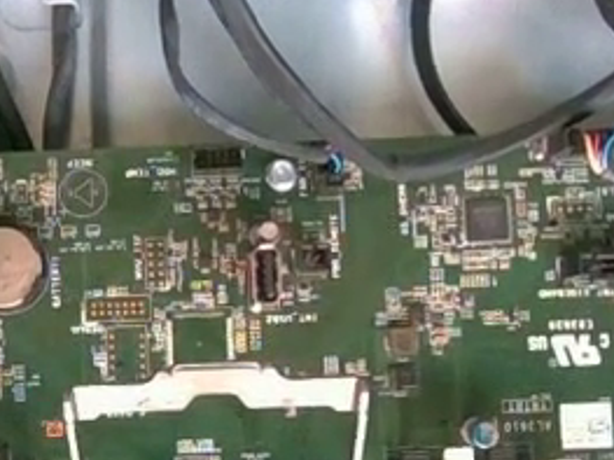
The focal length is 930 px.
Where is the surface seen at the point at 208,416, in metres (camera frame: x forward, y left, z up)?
(0.228, 0.024, -0.047)

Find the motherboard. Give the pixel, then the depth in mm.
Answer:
(134, 272), 232 mm

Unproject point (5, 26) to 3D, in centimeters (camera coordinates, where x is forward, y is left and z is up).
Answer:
(25.6, 8.4, 5.6)

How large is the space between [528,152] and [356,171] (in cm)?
4.4

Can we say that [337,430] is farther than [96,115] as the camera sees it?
No

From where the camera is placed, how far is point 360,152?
216 millimetres

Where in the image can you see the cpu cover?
(220,393)

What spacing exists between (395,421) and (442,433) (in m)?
0.012

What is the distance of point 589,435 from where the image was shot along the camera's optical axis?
0.785 feet

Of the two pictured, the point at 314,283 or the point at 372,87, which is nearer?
the point at 314,283

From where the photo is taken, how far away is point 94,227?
0.762 feet

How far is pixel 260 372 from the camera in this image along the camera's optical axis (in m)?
0.221

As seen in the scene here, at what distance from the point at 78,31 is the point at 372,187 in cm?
9.1

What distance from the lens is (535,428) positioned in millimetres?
238

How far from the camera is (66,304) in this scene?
0.749 feet

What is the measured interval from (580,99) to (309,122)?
0.077 m

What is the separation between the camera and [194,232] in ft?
0.772

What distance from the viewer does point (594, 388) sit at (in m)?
0.242
